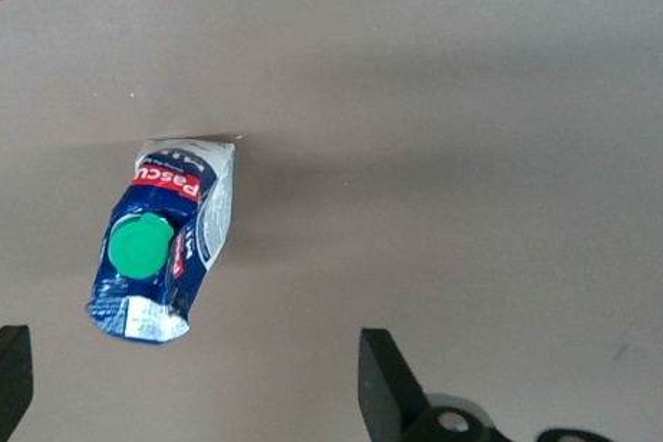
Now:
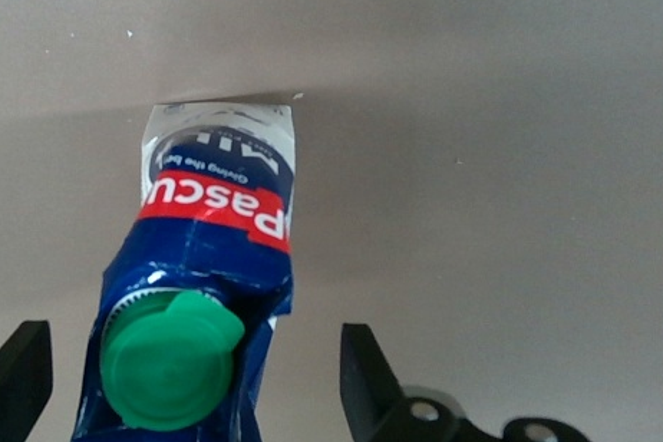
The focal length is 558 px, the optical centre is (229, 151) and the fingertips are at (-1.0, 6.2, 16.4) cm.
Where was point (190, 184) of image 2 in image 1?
[154, 171]
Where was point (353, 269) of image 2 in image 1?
[272, 254]
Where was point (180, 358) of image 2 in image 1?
[144, 243]
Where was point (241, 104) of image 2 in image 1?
[199, 140]
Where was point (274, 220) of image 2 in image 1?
[193, 188]
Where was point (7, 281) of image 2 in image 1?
[41, 258]
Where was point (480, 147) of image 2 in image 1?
[362, 174]
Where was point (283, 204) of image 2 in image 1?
[200, 183]
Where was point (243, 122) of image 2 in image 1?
[191, 148]
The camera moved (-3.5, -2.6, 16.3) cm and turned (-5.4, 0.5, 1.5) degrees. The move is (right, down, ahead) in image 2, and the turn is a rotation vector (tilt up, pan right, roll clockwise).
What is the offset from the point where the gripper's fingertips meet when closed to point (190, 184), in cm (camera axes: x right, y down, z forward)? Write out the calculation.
Same point in image 1: (154, 171)
Lens distortion: small
With the camera's turn undone = (154, 171) rotated by (5.4, -0.5, -1.5) degrees = (149, 120)
Shift in y = 120 - 184 = -64 px
Pixels from centre = 120 - 151 = -31 px
Depth = (focal length · move down - pixels from centre · move ahead) / shift = (558 · (-2.6) - (-31) · 16.3) / (-64) = (-1450.8 - (-505.3)) / (-64) = -945.5 / (-64) = 14.8 cm
Right of the camera = (x - centre x) · depth / focal length = (190 - 229) · 14.8 / 558 = -1.0 cm
Down from the camera = (y - centre y) · depth / focal length = (184 - 151) · 14.8 / 558 = 0.9 cm
Offset = (right, down, depth) - fingertips = (-1.0, 0.9, 14.8) - (-1.0, 6.2, 16.4) = (0.0, -5.3, -1.6) cm
Between the fingers? no
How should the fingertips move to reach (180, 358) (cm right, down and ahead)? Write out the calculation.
Same point in image 1: (144, 243)
Lens distortion: small
With the camera's turn undone = (144, 243) rotated by (5.4, -0.5, -1.5) degrees = (142, 192)
Shift in y = 192 - 358 = -166 px
Pixels from centre = 192 - 151 = 41 px
Depth = (focal length · move down - pixels from centre · move ahead) / shift = (558 · (-2.6) - 41 · 16.3) / (-166) = (-1450.8 - 668.3) / (-166) = -2119.1 / (-166) = 12.8 cm
Right of the camera = (x - centre x) · depth / focal length = (180 - 229) · 12.8 / 558 = -1.1 cm
Down from the camera = (y - centre y) · depth / focal length = (358 - 151) · 12.8 / 558 = 4.7 cm
Offset = (right, down, depth) - fingertips = (-1.1, 4.7, 12.8) - (-1.0, 6.2, 16.4) = (-0.1, -1.5, -3.6) cm
Between the fingers? maybe
